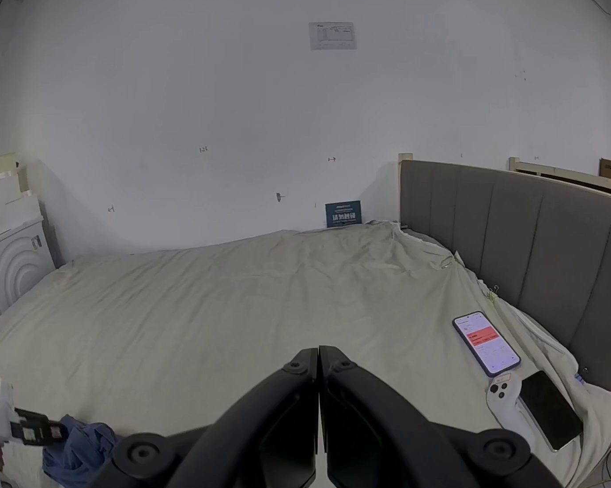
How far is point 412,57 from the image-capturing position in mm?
962

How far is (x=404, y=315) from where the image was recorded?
507 mm

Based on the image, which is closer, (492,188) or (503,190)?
(503,190)

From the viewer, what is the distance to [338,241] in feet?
3.26

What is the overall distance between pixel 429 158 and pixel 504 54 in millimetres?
971

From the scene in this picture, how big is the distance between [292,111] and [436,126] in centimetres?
74.4

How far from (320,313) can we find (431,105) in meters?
1.17

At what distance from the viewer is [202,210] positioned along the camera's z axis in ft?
3.89

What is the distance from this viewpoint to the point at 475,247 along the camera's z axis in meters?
0.56

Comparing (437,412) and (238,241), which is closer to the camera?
(437,412)

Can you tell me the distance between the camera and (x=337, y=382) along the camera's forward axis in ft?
0.25

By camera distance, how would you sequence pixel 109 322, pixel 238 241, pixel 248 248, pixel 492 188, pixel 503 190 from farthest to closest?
pixel 238 241 → pixel 248 248 → pixel 109 322 → pixel 492 188 → pixel 503 190

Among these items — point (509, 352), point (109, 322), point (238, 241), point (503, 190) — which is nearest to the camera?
point (509, 352)

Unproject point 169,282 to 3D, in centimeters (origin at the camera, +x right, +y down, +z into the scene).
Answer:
(-47.7, 13.5, 79.3)

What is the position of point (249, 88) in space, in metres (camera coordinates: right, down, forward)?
(-0.272, -0.720, 1.006)

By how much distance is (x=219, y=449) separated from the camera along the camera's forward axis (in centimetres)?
4.5

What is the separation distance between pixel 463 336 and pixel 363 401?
1.544ft

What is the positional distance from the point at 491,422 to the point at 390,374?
19.3 cm

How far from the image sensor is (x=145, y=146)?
105.7cm

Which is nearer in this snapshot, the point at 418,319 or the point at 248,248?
the point at 418,319

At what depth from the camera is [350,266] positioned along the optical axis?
75.9 centimetres

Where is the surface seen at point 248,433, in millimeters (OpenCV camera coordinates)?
(-15, 49, 52)

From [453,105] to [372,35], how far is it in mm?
564
